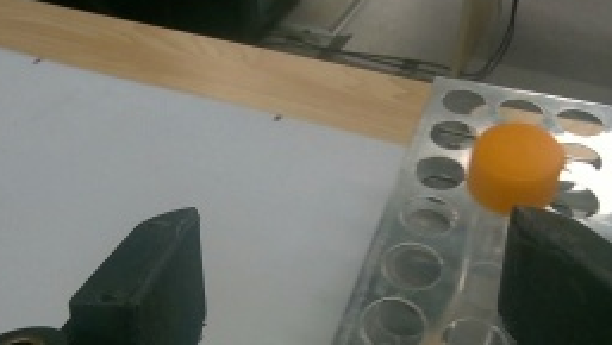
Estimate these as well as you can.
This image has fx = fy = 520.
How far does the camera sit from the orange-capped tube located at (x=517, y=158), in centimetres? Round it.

12

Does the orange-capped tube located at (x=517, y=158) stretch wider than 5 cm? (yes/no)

no

